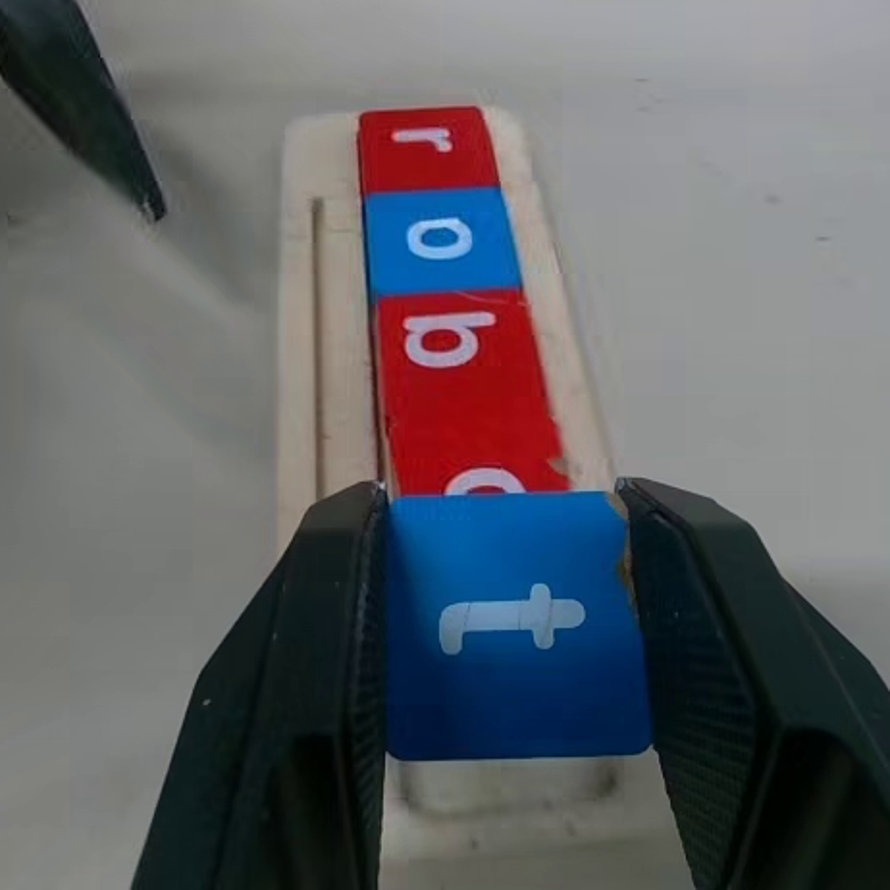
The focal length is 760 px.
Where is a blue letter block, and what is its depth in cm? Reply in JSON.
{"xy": [513, 630], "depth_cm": 8.6}
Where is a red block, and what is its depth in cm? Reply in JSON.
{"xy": [436, 147], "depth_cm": 17.5}
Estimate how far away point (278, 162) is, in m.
0.185
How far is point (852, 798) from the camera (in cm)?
5.8
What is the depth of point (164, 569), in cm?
12.8
